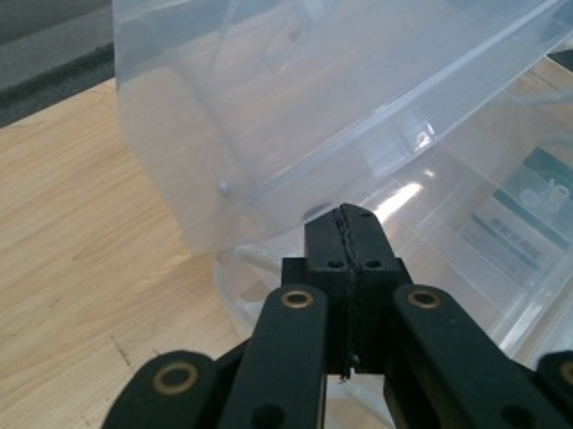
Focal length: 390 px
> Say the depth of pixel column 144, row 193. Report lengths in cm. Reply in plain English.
The range from the camera to pixel column 144, row 193 is 38.0 cm.
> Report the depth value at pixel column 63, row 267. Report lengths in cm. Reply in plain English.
The distance between the lens and pixel column 63, row 267 is 33.7 cm.
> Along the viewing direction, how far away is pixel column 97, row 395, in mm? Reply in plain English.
From where the picture was taken, pixel column 97, row 395 is about 289 mm away.
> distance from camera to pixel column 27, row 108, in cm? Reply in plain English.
Pixel column 27, row 108 lies at roughly 117.1 cm from the camera.
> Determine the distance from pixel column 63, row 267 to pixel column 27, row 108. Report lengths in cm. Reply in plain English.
The straight-line distance between pixel column 63, row 267 and pixel column 27, row 108 is 107.8 cm.
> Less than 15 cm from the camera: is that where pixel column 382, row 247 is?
yes
